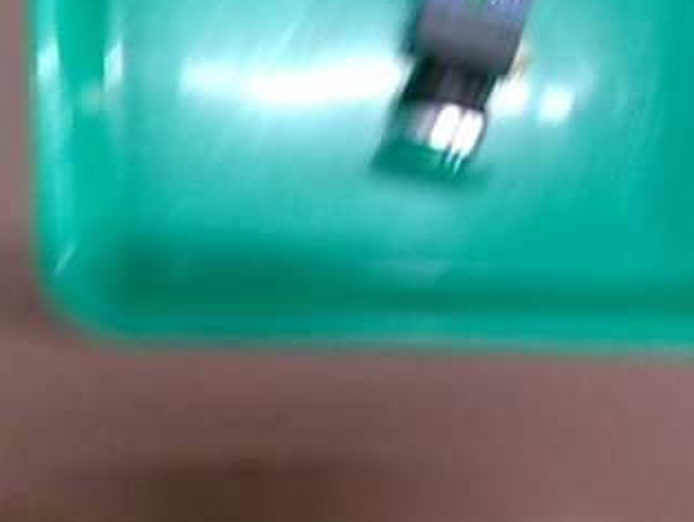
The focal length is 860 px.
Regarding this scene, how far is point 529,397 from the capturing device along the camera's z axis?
1.026 ft

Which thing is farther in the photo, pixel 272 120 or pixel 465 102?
pixel 272 120

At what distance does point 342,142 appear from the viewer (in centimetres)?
30.0

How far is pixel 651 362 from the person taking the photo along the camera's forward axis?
0.31 m

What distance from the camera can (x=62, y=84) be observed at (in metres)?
0.27

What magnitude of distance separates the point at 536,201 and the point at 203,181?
117mm

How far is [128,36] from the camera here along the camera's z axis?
0.956ft

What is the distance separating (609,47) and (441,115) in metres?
0.07

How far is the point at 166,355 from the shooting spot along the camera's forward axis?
0.30 m

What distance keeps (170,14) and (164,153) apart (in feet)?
0.15

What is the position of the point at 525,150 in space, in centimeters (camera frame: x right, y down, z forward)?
(6.3, -3.8, 30.4)

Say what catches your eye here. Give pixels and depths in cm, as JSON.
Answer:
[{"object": "green tray", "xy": [194, 232], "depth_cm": 29.8}]

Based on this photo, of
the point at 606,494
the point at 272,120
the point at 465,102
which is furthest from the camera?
the point at 606,494

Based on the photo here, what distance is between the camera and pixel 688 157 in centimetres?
30.7

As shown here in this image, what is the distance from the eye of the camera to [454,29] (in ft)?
0.89

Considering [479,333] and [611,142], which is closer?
[479,333]

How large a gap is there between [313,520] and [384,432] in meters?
0.04

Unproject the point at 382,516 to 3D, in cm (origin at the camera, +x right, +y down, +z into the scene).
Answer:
(1.3, 9.6, 31.3)
